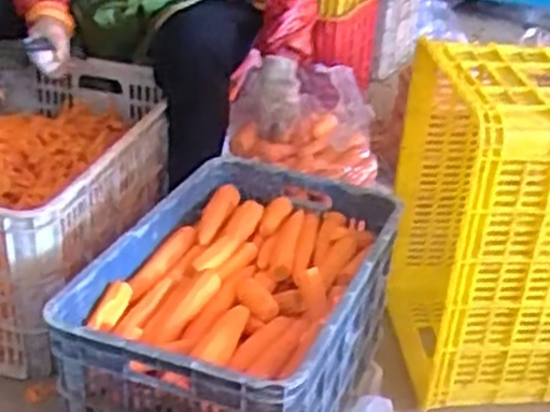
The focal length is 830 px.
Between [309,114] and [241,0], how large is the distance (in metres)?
0.312

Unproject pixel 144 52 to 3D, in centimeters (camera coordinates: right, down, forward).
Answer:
(-27.0, -32.0, 173.4)

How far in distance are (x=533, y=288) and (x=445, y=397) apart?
9.50 inches

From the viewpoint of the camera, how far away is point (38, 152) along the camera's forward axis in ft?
5.465

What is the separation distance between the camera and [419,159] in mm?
1468

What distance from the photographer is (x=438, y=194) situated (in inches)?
59.51

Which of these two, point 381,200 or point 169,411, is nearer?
point 169,411

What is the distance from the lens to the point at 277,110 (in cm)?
167.0

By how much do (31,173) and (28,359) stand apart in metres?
0.420

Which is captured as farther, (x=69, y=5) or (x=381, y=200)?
(x=69, y=5)

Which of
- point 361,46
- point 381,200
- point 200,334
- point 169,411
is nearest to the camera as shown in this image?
point 169,411

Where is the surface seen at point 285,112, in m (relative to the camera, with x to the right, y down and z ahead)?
(0.022, -0.188, 1.662)

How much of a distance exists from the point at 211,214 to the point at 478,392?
0.530m

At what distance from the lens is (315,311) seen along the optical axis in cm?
123.4

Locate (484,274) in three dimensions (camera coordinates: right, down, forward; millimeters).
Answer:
(307, 101, 1196)

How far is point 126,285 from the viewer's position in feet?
3.955

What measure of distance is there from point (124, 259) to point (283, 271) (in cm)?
23.8

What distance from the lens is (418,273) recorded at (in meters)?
1.587

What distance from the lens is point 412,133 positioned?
1.443m

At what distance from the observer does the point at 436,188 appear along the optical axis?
1.502 m

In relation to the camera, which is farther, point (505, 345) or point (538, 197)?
point (505, 345)

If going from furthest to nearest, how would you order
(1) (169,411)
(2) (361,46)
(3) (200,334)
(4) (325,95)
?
(2) (361,46)
(4) (325,95)
(3) (200,334)
(1) (169,411)

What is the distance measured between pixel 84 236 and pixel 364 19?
1316 mm
